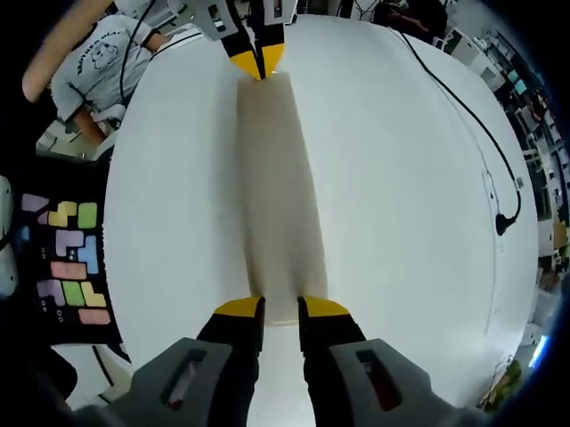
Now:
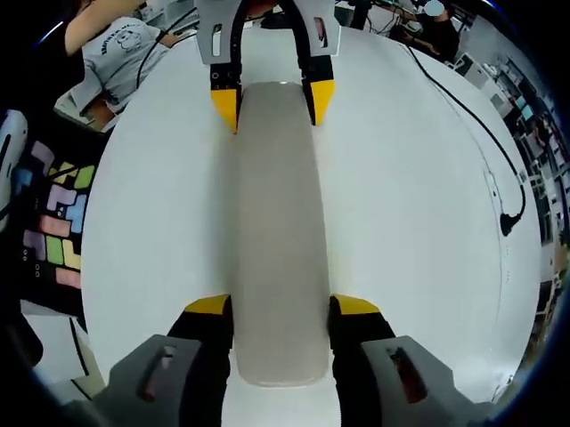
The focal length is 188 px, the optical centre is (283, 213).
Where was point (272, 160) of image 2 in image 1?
[298, 210]
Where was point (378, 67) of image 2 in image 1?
[377, 66]
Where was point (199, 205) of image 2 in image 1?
[227, 246]
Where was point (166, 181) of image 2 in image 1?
[188, 223]
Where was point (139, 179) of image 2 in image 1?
[156, 220]
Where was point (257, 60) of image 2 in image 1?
hidden
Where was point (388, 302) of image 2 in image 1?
[395, 306]
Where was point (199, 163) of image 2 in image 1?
[217, 202]
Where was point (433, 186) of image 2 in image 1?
[434, 199]
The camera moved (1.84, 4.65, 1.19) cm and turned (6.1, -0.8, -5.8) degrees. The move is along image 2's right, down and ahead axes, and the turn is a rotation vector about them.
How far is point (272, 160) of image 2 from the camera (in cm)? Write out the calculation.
Match in image 1: (298, 210)
Lens distortion: small
Without the rotation = (298, 210) rotated by (-6.1, 0.8, 5.8) degrees = (300, 232)
Shift in y = 232 - 160 = 72 px
Pixels from centre = 232 - 213 = 19 px
Depth = (focal length · move down - pixels from centre · move ahead) / shift = (188 · 4.65 - 19 · 1.19) / 72 = (874.2 - 22.61) / 72 = 851.59 / 72 = 11.8 cm
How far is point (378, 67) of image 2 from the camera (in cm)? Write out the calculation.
Match in image 1: (377, 66)
Lens distortion: too large to triangulate
Depth ≈ 21.0 cm
